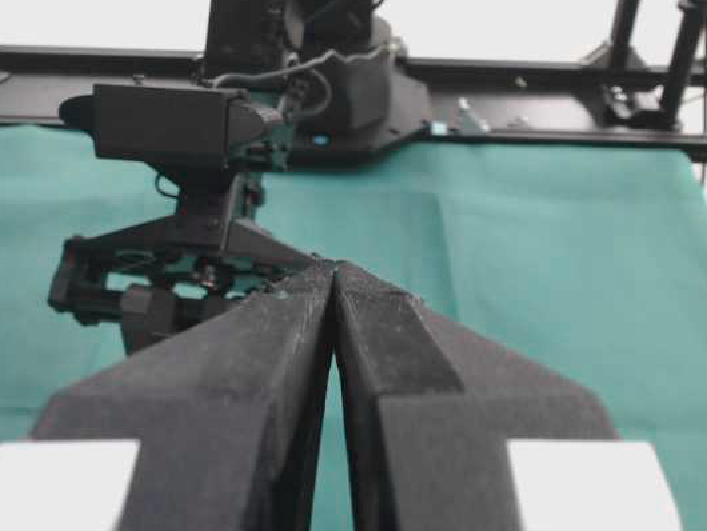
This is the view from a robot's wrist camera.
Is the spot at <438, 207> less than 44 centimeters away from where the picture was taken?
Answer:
no
